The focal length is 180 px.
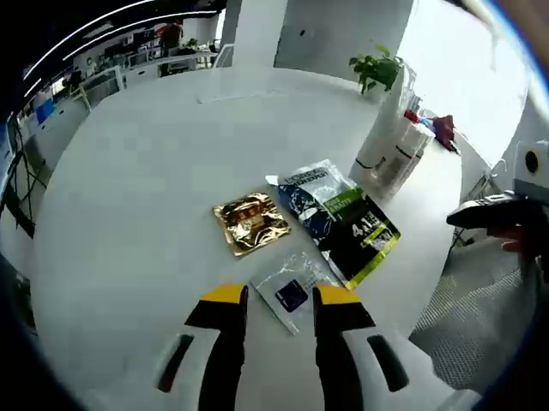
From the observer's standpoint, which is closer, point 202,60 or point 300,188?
point 300,188

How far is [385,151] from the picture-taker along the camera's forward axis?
199 millimetres

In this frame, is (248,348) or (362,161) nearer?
(248,348)

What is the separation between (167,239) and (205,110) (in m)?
0.309

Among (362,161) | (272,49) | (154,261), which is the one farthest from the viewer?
(272,49)

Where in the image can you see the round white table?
(119, 197)

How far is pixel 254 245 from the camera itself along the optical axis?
0.548 ft

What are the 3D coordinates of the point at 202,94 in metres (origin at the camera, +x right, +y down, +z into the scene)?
(-0.214, -0.315, 0.414)

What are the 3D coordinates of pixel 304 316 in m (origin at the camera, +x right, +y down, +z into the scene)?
(0.023, 0.094, 0.131)

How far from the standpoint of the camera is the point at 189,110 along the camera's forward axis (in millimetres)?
338

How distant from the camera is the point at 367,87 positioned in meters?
0.710

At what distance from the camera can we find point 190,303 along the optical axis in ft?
0.402

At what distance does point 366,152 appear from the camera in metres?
0.215

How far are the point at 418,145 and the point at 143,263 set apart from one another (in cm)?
33.4

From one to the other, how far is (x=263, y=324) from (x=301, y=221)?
110 millimetres

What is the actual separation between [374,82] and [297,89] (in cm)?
47.4

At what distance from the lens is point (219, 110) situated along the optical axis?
347 millimetres

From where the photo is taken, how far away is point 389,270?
0.167 metres
